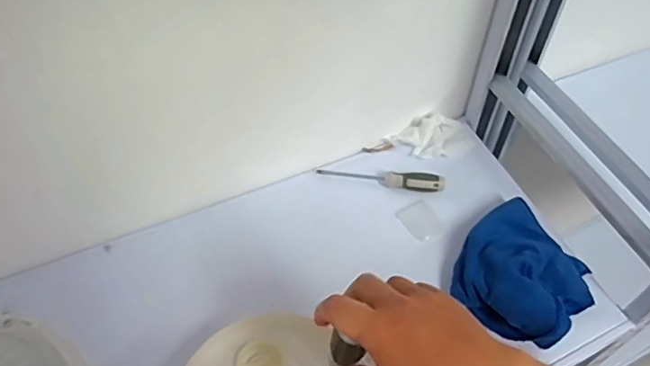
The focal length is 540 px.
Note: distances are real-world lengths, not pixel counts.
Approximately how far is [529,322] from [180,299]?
43.3 cm

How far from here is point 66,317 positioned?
645 mm

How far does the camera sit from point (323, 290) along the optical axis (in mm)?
750

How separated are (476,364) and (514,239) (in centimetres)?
36.8

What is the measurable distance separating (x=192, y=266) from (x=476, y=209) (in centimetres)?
40.9

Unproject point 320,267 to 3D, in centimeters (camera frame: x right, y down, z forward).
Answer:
(-0.5, 11.8, 75.7)

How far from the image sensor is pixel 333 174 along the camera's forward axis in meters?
0.811

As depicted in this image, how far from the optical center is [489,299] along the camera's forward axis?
65.3 centimetres

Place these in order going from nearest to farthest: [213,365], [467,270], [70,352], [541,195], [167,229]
[70,352] < [213,365] < [467,270] < [167,229] < [541,195]

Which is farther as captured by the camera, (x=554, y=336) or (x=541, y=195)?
(x=541, y=195)

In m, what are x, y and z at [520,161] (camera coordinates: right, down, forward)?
(0.368, -0.040, 0.981)

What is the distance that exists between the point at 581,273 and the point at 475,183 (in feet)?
0.652

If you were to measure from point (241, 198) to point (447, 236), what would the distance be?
30.3cm

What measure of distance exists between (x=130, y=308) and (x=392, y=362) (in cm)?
41.8

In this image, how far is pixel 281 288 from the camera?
74.4 centimetres

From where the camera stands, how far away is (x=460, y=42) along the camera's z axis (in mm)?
774

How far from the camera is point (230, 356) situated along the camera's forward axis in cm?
60.6

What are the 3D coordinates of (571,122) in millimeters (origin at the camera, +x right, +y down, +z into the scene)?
(359, -88, 753)

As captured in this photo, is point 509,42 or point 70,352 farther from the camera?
point 509,42

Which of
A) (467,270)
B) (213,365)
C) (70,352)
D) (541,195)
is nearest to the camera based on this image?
(70,352)

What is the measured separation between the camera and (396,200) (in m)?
0.780

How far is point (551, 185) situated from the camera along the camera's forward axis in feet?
3.141

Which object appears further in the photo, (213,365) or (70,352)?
(213,365)
